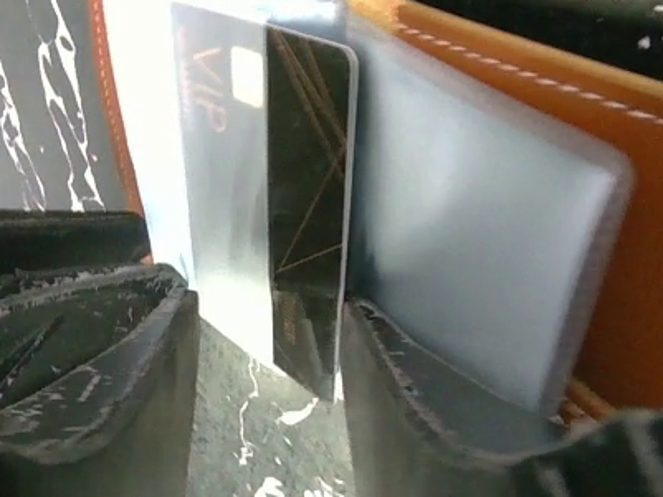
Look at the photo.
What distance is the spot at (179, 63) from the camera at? 13.9 cm.
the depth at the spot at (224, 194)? 14.8 cm.
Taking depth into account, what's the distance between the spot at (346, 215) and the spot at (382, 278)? 1.4 cm.
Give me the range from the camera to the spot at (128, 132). 16.9 cm.
